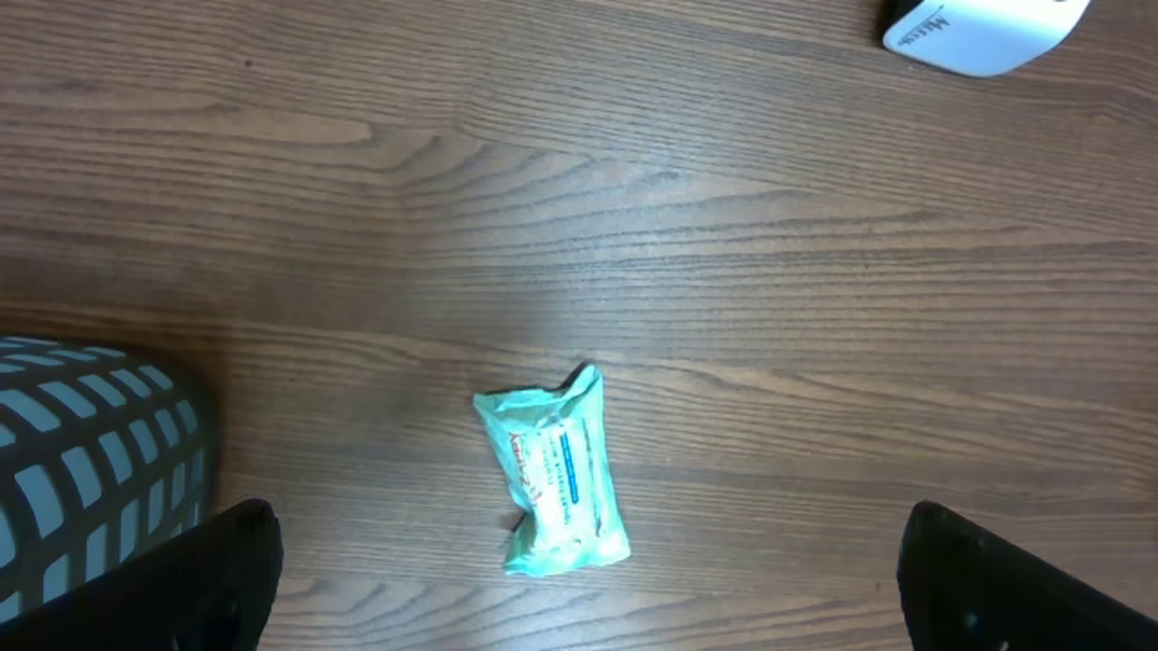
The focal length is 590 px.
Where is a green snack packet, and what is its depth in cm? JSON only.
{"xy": [545, 424], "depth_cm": 34.9}
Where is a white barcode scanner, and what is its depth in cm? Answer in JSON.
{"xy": [974, 37], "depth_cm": 34.1}
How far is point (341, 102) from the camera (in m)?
0.338
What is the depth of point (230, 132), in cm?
33.3
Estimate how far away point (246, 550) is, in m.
0.089
